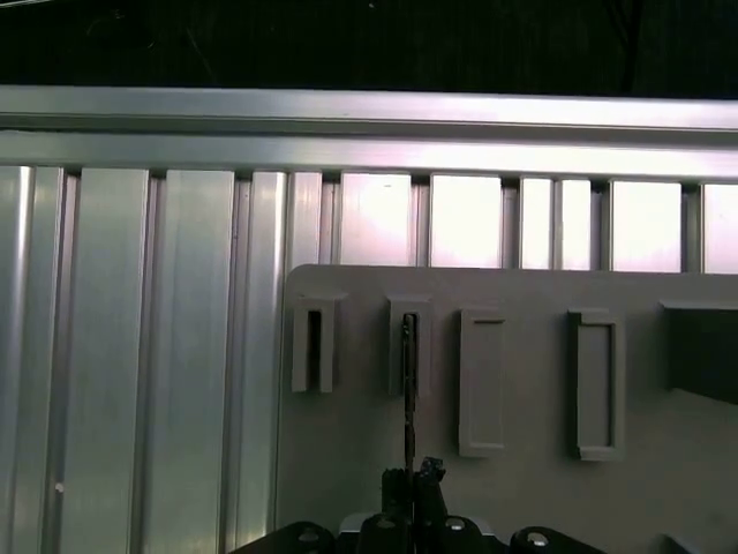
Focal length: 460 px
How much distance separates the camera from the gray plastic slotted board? Roughly 7.5 inches.
